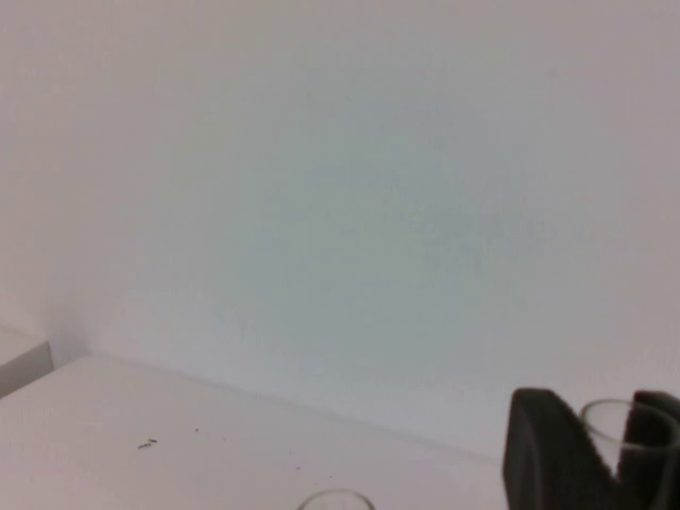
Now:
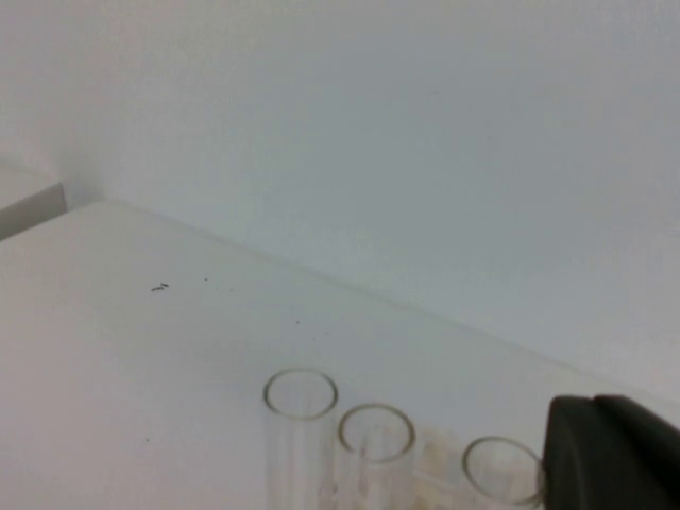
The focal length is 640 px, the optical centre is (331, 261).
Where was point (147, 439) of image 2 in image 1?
out of view
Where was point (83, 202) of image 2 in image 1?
[71, 358]
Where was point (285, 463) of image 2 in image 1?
out of view
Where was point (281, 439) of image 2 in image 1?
out of view
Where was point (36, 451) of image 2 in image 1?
out of view
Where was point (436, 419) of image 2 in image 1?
out of view
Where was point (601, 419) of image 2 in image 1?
on the gripper
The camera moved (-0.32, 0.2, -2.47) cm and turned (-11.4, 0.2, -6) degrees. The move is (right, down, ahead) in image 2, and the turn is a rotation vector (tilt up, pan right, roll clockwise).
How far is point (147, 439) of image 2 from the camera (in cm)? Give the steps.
In image 1: out of view, so can't triangulate
Depth ≈ 34.3 cm
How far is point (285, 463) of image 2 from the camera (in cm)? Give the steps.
In image 1: out of view, so can't triangulate
Depth ≈ 32.7 cm
